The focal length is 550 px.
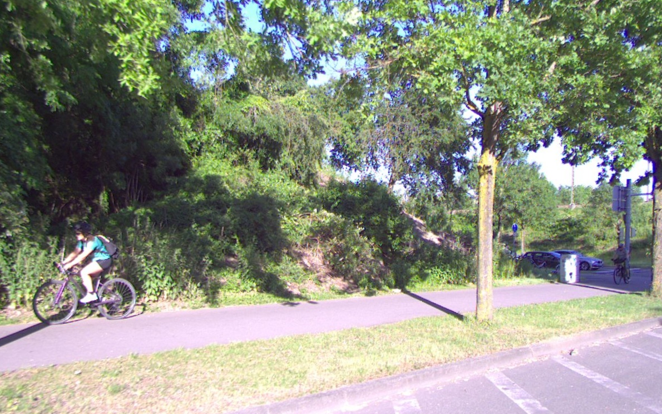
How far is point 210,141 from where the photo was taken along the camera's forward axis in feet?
63.7

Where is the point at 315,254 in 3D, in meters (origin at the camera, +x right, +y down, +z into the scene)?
(-0.49, 1.41, 16.98)

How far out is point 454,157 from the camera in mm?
27998

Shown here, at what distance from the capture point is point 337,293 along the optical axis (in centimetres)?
1399

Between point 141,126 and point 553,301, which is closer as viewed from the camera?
point 553,301

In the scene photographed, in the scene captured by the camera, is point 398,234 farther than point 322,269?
Yes

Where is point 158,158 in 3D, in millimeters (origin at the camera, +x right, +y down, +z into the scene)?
(-5286, -1424, 16717)

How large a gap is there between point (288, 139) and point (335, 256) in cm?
570

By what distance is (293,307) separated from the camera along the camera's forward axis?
11249 mm

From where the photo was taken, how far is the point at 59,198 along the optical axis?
916 inches

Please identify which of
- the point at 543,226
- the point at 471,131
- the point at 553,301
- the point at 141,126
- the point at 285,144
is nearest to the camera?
the point at 471,131

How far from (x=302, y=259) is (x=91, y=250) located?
820 cm

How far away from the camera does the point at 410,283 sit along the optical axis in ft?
55.7

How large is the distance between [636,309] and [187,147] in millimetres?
15028

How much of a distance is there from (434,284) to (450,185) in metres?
10.9

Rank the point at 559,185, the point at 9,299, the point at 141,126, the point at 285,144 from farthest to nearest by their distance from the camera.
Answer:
1. the point at 559,185
2. the point at 285,144
3. the point at 141,126
4. the point at 9,299

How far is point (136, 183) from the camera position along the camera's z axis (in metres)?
18.2

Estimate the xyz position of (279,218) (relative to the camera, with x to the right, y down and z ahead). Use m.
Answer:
(-1.44, 0.32, 15.36)

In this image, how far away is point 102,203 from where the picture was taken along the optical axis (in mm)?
18550

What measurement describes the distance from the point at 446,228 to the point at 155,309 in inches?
769

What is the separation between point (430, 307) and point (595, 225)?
64804 mm

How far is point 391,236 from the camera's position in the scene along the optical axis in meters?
19.2
